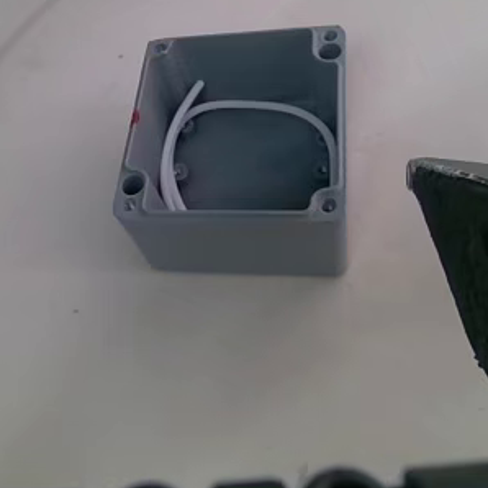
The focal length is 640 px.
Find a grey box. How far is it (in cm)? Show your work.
Position in the image: (261, 192)
Endpoints: (230, 35), (230, 271)
Size in the image = 271 - 35 = 236 px
Real size ~ 8.0 cm
Depth = focal length * real size / size in the image = 640 * 8.0 / 236 = 21.7 cm
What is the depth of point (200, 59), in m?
0.229
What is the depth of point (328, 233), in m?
0.177
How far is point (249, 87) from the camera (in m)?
0.235
